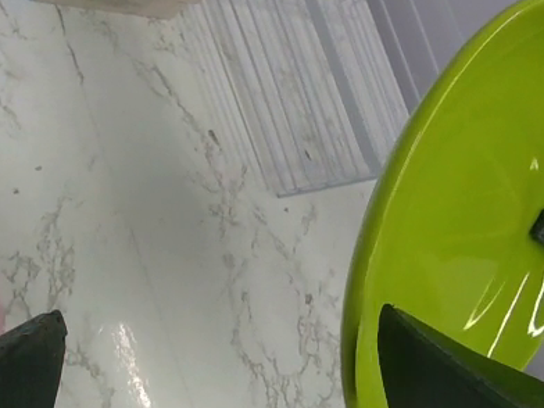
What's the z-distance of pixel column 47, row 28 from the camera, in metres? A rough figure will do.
About 0.37 metres from the camera.

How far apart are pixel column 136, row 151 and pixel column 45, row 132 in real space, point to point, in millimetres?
I'd say 69 millimetres.

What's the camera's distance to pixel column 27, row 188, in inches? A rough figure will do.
About 12 inches from the camera.

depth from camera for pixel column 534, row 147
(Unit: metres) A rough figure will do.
0.21 metres, roughly.

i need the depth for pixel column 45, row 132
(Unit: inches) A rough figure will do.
It's about 13 inches away.

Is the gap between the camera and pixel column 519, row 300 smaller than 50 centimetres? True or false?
true

